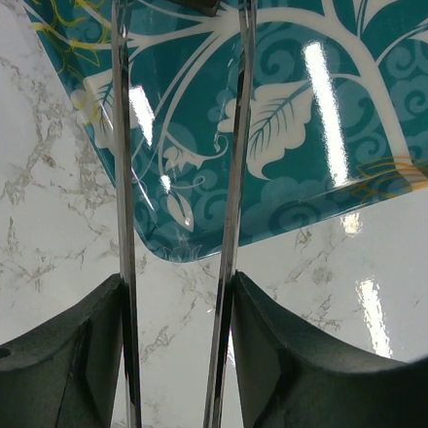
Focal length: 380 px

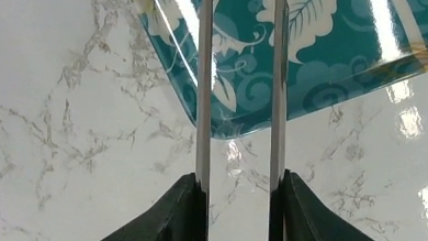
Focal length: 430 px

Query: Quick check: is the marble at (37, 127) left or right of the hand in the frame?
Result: left
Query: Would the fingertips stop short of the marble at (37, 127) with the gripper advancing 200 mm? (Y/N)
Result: N
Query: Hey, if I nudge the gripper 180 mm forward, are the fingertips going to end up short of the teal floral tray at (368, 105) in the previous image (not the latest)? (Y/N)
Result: N
